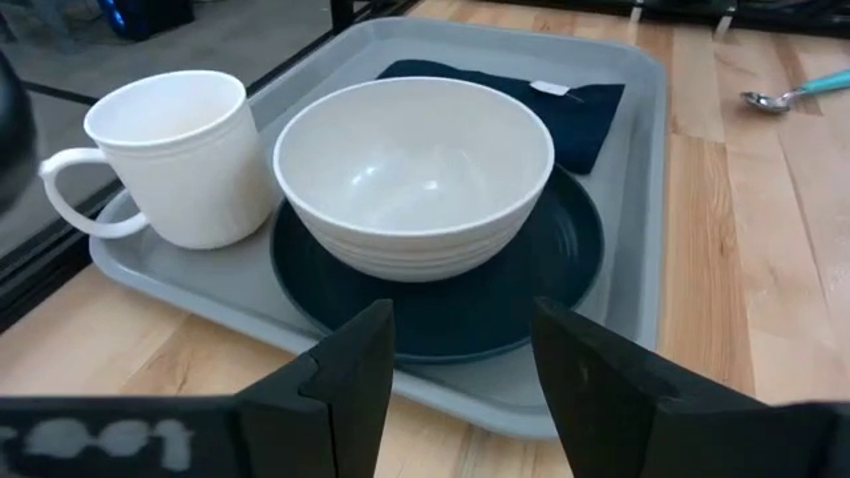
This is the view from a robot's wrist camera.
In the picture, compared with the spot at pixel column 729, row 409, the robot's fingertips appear higher.
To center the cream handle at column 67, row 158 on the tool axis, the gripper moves 203 millimetres left and 20 millimetres up.
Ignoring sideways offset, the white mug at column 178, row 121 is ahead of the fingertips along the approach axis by 178 millimetres.
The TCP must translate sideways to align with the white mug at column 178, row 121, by 166 millimetres left.
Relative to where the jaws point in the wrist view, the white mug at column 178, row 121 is 36 millimetres up.
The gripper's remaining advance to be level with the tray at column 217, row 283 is 146 millimetres.
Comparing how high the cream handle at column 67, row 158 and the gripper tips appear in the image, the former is higher.
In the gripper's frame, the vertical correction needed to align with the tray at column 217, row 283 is 59 millimetres down.
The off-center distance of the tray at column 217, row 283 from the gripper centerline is 142 millimetres left.
